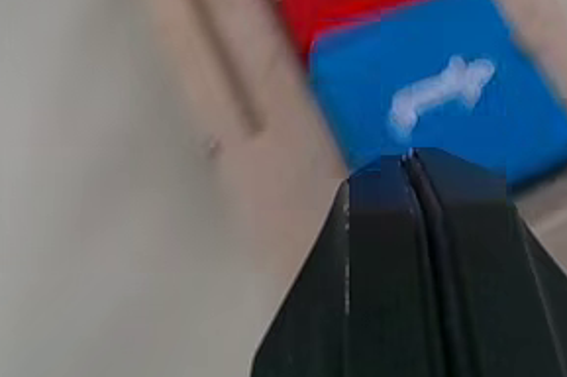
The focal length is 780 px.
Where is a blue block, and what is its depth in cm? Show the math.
Location: (434, 75)
Opposite edges: (344, 149), (530, 61)
Apparent span = √((530 - 344)² + (149 - 61)²) = 206 px
Actual span ≈ 2.9 cm
Distance = focal length · actual span / apparent span = 780 · 2.9 / 206 = 11.0 cm
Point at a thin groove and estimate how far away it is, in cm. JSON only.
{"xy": [252, 120], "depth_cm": 11.1}
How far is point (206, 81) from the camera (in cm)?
11.4
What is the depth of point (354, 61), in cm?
10.9
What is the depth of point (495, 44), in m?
0.109
